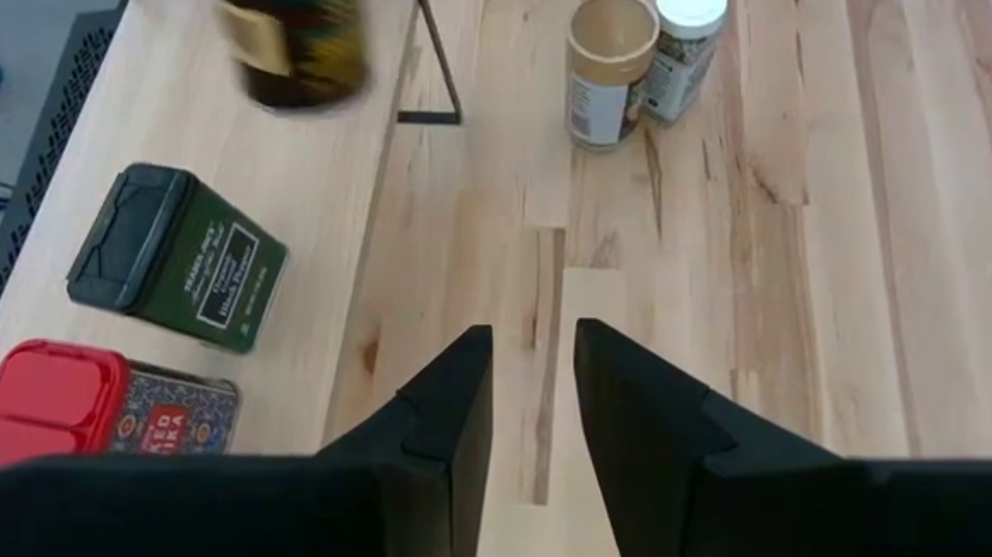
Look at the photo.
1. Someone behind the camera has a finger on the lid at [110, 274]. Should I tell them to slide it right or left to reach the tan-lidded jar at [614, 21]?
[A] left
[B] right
B
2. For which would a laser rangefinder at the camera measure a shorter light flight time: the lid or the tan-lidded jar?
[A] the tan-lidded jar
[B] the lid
B
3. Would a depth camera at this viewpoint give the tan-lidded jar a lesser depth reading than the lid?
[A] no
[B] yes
A
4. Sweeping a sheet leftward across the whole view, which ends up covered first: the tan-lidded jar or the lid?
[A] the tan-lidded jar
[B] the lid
A
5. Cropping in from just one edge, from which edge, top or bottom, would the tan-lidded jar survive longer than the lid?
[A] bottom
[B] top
A
